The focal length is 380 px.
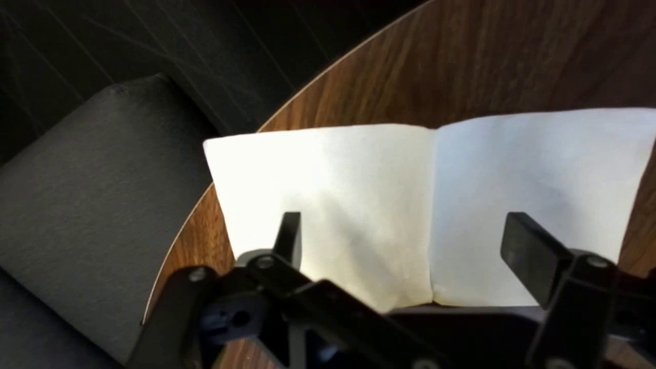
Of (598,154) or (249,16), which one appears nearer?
(598,154)

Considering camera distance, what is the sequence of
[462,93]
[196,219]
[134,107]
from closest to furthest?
[462,93] → [196,219] → [134,107]

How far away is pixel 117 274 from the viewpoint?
1045 millimetres

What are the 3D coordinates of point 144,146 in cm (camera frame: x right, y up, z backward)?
(-46.5, 9.8, -93.9)

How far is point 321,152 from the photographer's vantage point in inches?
7.91

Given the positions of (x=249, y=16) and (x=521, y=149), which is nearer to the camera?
(x=521, y=149)

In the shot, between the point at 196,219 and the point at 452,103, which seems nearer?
the point at 452,103

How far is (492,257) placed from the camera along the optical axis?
226 mm

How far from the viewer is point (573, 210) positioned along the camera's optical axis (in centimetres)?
21.1

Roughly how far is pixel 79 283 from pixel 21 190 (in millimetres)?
292

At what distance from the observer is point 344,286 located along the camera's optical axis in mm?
240

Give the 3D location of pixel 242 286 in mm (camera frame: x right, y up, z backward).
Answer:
(-26, -30, -111)

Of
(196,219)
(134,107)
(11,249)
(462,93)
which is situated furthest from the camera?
(11,249)

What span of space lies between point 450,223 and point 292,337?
0.478 ft

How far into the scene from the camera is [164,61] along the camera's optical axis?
1.195m

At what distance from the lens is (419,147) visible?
0.198 meters

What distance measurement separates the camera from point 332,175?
207 mm

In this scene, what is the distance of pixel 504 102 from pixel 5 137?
1.684 metres

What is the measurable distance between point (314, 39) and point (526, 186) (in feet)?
3.464

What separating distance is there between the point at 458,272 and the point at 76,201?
1030mm

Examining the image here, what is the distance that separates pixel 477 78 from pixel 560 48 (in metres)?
0.039

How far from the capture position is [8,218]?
3.297 feet

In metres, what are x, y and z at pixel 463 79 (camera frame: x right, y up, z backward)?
(0.065, 0.052, -0.184)
